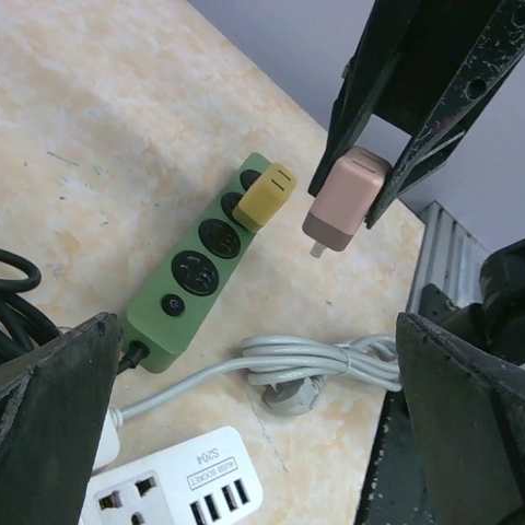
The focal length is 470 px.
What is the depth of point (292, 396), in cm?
32.3
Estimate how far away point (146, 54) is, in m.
0.50
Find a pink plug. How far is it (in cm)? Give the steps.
Pixel: (359, 172)
Endpoints: (320, 192), (364, 216)
Span in the image = sqrt((364 - 320)^2 + (216 - 192)^2) = 50 px
True span ≈ 2.5 cm
Depth = focal length * true span / span in the image = 470 * 2.5 / 50 = 23.5 cm
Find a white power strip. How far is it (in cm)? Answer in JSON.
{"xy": [191, 486], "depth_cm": 24.3}
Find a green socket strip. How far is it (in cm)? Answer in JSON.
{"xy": [168, 306], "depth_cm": 30.0}
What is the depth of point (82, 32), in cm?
46.0
